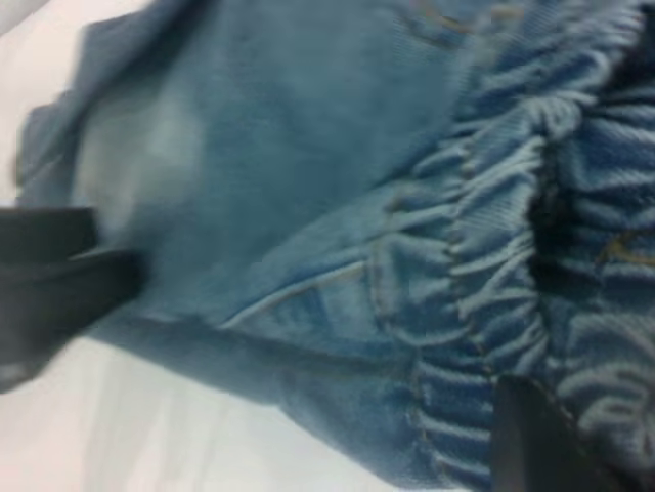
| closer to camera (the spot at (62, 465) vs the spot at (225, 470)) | the spot at (225, 470) |
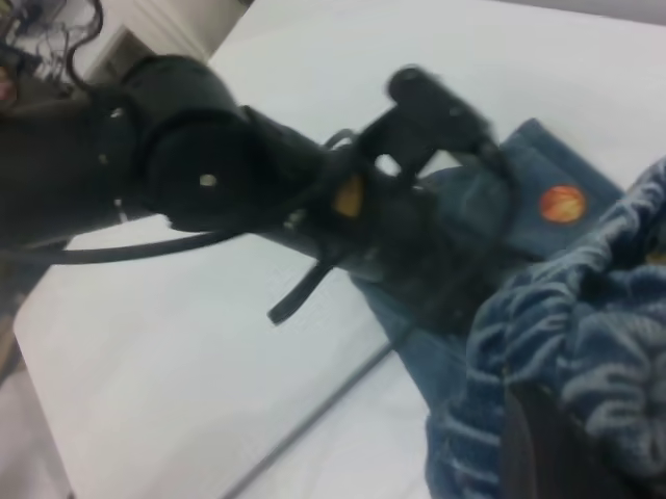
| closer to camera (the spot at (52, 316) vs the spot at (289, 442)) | the spot at (289, 442) |
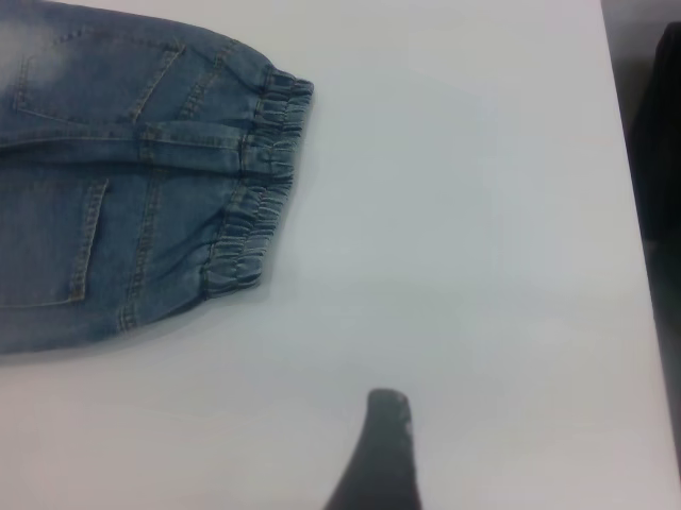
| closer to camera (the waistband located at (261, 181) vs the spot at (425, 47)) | the waistband located at (261, 181) |
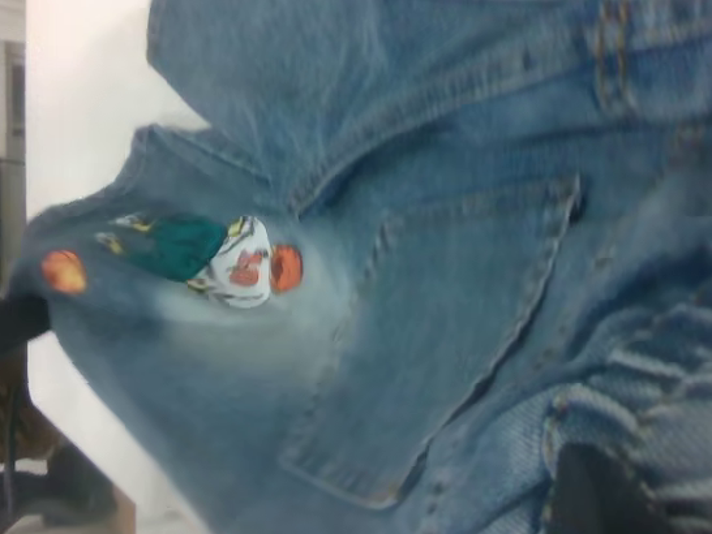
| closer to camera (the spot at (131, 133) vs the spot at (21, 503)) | the spot at (131, 133) |
